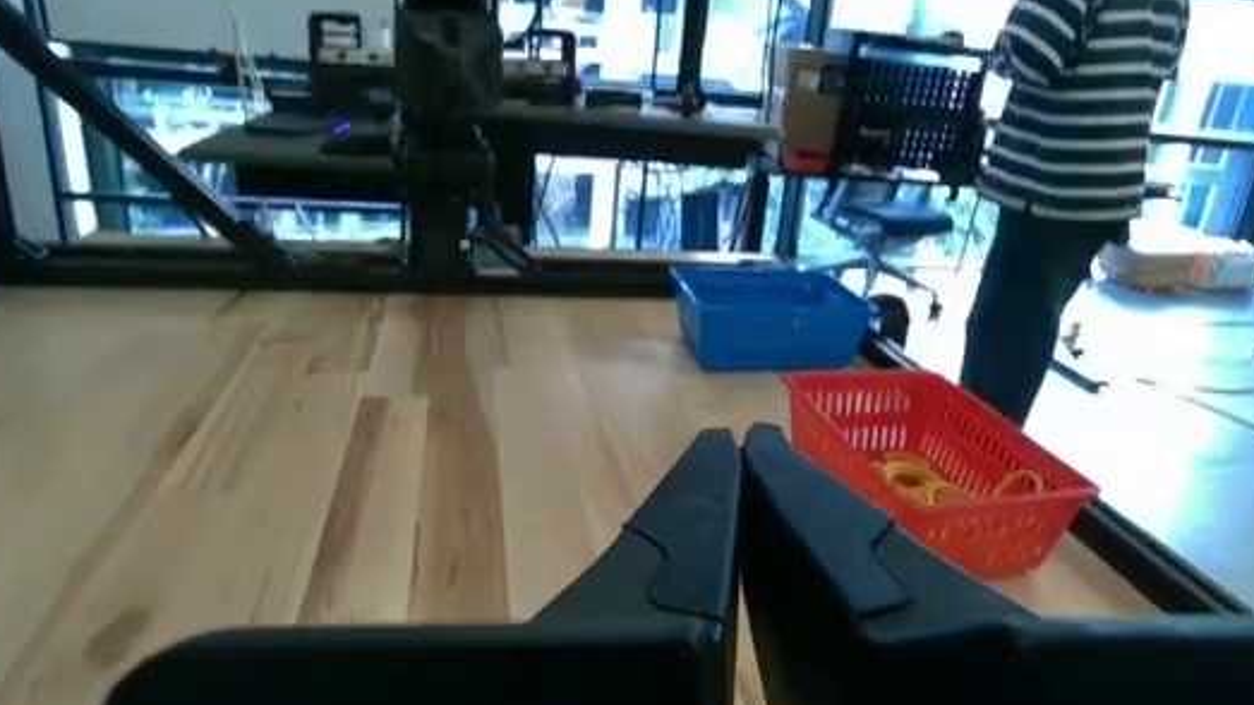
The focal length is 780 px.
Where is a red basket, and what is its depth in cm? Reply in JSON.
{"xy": [866, 413], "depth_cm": 50.1}
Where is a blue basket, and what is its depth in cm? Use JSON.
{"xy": [766, 317], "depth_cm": 60.9}
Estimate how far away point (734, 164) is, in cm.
115.4
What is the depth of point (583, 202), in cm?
339.3
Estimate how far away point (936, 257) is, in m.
3.960
